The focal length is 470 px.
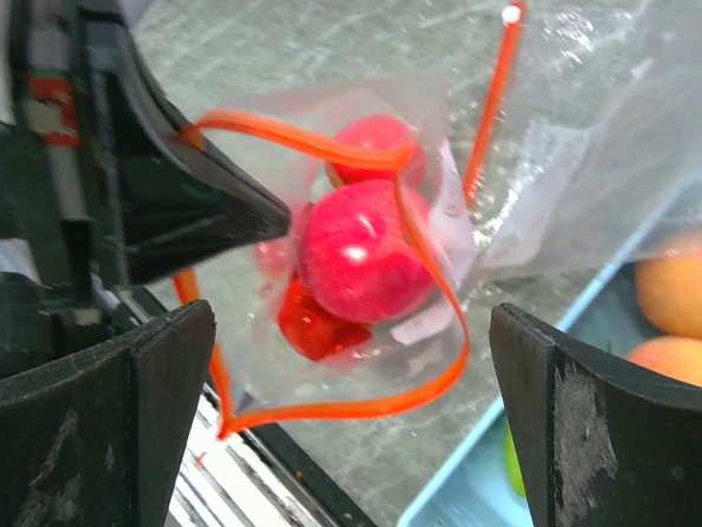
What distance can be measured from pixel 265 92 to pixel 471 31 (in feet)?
0.69

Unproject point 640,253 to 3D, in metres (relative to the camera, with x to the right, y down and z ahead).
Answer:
(0.174, -0.006, 0.273)

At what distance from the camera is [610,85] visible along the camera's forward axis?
0.38 metres

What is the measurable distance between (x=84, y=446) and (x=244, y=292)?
1.182ft

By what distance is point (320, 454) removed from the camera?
1.257 feet

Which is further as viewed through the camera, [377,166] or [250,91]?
[250,91]

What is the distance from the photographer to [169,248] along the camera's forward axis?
202mm

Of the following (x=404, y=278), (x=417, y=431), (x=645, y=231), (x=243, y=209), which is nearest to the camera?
(x=243, y=209)

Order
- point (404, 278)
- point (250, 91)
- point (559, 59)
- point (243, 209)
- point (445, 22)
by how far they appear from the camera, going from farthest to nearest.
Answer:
point (250, 91) → point (445, 22) → point (559, 59) → point (404, 278) → point (243, 209)

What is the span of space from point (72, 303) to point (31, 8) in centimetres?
9.0

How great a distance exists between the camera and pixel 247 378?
41.7cm

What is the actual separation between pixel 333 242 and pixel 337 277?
0.02 m

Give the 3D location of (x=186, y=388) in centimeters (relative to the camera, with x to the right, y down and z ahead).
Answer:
(-4.3, 3.2, 12.3)

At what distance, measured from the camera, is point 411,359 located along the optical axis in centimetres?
36.5

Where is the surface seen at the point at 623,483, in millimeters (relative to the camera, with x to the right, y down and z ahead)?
(44, 35, 73)

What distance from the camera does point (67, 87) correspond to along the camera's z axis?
0.395 feet

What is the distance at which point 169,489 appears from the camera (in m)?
0.12

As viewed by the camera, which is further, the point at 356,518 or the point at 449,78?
the point at 449,78

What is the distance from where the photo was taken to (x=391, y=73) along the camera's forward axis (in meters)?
0.44

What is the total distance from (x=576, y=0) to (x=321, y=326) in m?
0.37

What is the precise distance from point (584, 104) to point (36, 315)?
0.47 m

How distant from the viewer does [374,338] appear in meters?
0.28

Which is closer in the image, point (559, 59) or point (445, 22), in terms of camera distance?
point (559, 59)
